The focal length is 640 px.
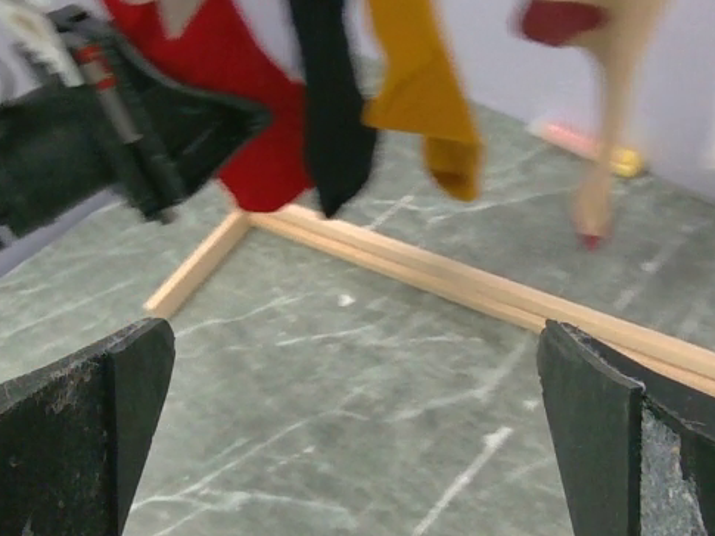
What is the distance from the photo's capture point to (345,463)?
465 millimetres

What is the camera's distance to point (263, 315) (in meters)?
0.571

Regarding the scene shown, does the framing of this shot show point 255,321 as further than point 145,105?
Yes

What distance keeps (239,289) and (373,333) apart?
0.143m

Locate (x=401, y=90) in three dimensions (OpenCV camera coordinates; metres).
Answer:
(0.022, -0.089, 0.317)

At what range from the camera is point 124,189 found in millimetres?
313

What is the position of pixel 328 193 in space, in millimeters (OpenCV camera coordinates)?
(-17, -43, 369)

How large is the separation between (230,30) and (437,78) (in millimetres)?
108

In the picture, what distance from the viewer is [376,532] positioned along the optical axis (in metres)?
0.429

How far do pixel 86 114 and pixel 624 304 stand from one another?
401mm

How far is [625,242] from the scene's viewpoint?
530 millimetres

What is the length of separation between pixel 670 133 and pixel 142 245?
1.686 feet

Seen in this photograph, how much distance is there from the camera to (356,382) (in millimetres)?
506

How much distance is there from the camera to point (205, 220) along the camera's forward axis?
668 millimetres

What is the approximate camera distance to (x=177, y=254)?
64.5 centimetres

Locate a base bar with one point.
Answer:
[568,311]

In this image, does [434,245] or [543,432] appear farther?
[434,245]

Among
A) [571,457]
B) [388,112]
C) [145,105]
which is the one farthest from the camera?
[388,112]
